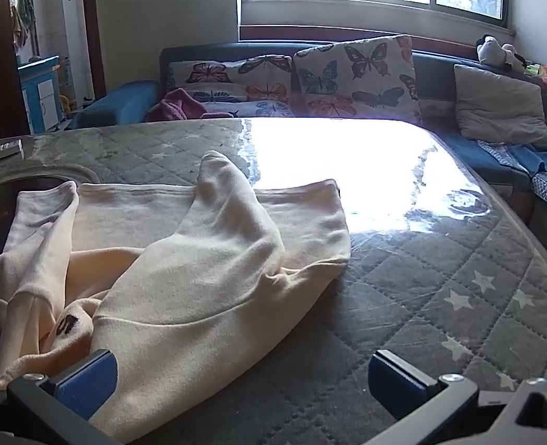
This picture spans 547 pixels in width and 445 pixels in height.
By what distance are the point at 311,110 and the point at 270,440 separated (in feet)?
5.834

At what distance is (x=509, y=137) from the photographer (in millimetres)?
1723

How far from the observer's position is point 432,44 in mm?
2202

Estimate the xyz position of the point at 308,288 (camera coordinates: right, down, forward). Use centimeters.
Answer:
(2.2, 4.0, 23.3)

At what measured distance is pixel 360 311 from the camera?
250 millimetres

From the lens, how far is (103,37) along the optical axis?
186.1cm

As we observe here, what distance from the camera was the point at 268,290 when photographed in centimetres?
22.8

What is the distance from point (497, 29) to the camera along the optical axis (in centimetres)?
239.5

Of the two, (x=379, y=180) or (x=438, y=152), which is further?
(x=438, y=152)

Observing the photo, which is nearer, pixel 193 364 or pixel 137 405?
pixel 137 405

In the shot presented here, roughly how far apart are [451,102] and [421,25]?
0.921 metres

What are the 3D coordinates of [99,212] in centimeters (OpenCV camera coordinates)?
(-17.1, -1.2, 35.6)

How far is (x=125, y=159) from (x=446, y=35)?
9.093ft

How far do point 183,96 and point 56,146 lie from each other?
1.140 meters

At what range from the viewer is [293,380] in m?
0.201

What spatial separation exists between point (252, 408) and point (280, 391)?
1.9 cm

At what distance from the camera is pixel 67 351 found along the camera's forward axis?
0.167m

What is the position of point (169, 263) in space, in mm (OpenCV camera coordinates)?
(-67, 26, 243)

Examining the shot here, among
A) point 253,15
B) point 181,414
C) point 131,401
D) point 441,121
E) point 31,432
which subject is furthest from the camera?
point 253,15

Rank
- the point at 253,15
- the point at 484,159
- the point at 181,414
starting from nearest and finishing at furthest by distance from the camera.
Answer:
the point at 181,414, the point at 484,159, the point at 253,15

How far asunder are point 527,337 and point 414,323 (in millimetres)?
90

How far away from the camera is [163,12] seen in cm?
182.2

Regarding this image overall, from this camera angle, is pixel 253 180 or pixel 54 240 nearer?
pixel 54 240
